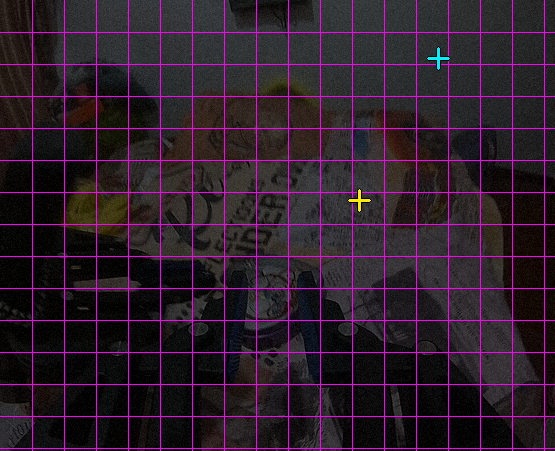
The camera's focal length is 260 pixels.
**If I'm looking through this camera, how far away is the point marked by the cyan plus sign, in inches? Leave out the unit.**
37.4

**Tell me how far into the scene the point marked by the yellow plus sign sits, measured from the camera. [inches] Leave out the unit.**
14.8

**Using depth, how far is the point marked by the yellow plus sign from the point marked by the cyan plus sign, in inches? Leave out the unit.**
48.8

